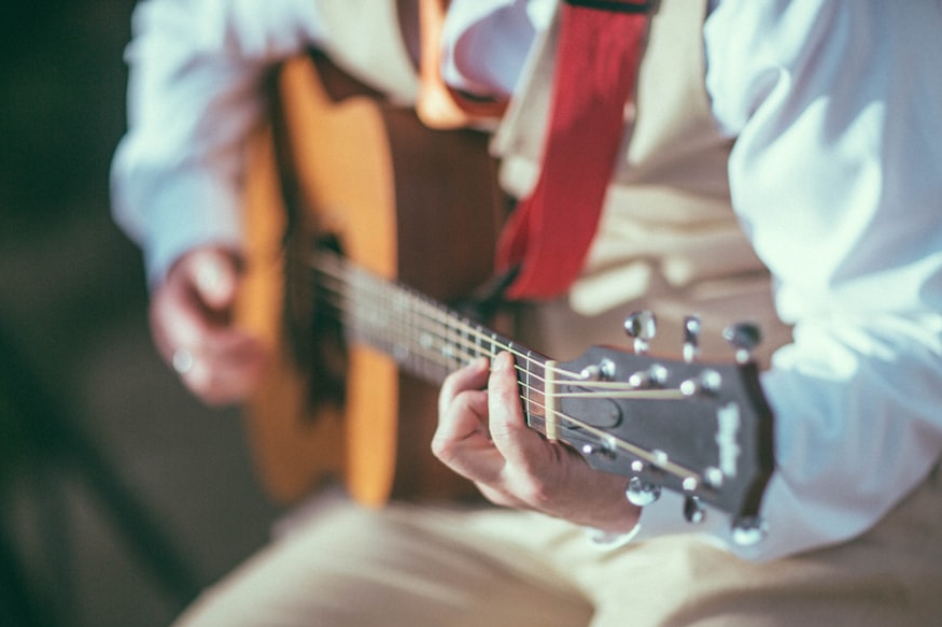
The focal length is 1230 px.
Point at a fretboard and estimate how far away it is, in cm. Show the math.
Location: (422, 329)
Edge pixels: (314, 267), (543, 389)
Size in the image = sqrt((543 - 314)**2 + (389 - 267)**2) = 259 px
Real size ~ 16.9 cm
Depth = focal length * real size / size in the image = 1230 * 16.9 / 259 = 80.3 cm
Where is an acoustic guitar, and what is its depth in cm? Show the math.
Location: (407, 332)
Edge pixels: (248, 195), (756, 513)
Size in the image = sqrt((756 - 248)**2 + (513 - 195)**2) = 599 px
Real size ~ 42.3 cm
Depth = focal length * real size / size in the image = 1230 * 42.3 / 599 = 86.9 cm
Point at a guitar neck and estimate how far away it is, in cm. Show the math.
Location: (589, 397)
Edge pixels: (321, 287), (770, 468)
Size in the image = sqrt((770 - 321)**2 + (468 - 287)**2) = 484 px
Real size ~ 23.3 cm
Depth = focal length * real size / size in the image = 1230 * 23.3 / 484 = 59.2 cm
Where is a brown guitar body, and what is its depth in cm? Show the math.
Location: (385, 234)
Edge pixels: (350, 489), (366, 89)
Size in the image = sqrt((366 - 350)**2 + (489 - 89)**2) = 400 px
Real size ~ 29.8 cm
Depth = focal length * real size / size in the image = 1230 * 29.8 / 400 = 91.6 cm
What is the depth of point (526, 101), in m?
0.726
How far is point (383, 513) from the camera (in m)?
0.937
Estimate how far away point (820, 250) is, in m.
0.655
